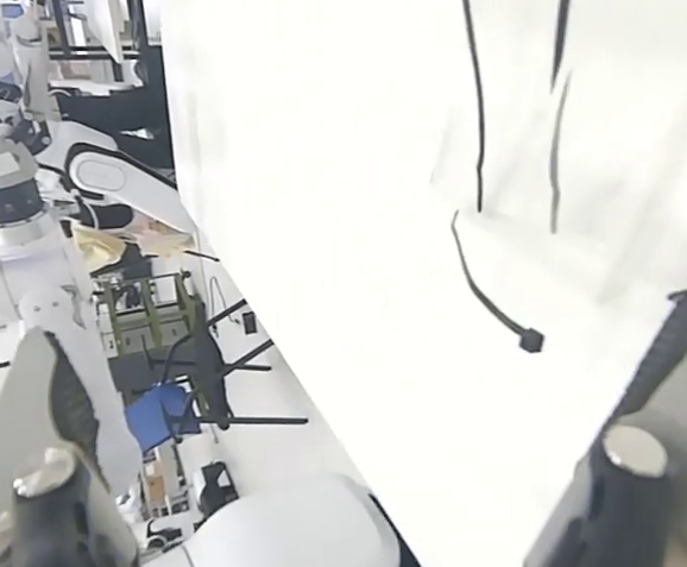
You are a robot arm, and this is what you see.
**How far away does pixel x=289, y=461 sit from the point where this was shot, in m?**
Pixel x=289, y=461 sits 3.045 m from the camera.

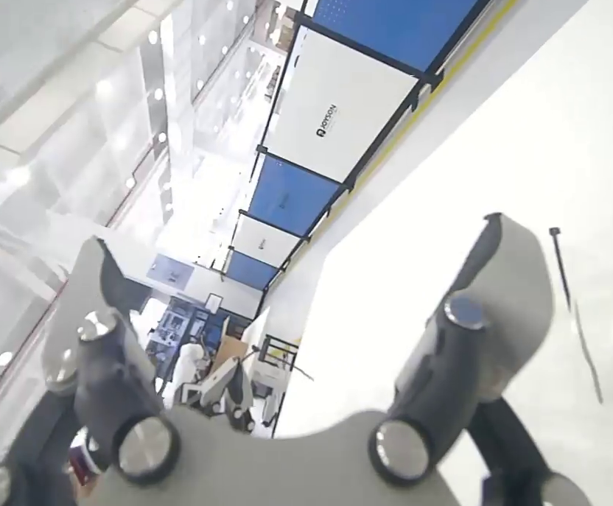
**How far away does pixel x=197, y=135 sit from the point where this was shot, in m?**
Pixel x=197, y=135 sits 5.487 m from the camera.

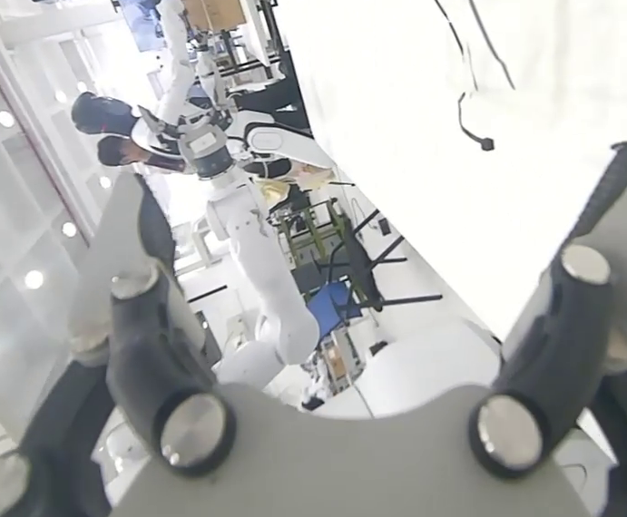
**How far away does pixel x=450, y=185 sit from the point where this was shot, in m?**
Pixel x=450, y=185 sits 0.299 m from the camera.

